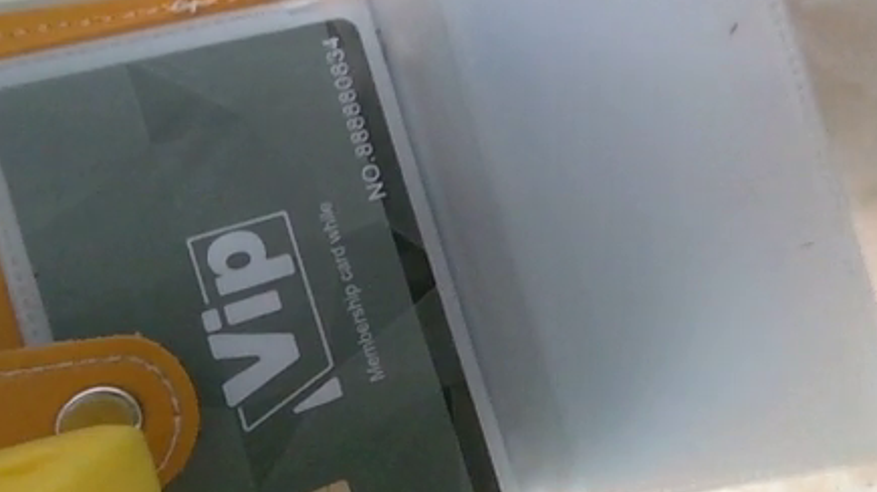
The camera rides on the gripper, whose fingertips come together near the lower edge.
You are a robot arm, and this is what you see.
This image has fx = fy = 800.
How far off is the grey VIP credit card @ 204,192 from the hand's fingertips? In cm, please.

6.6 cm

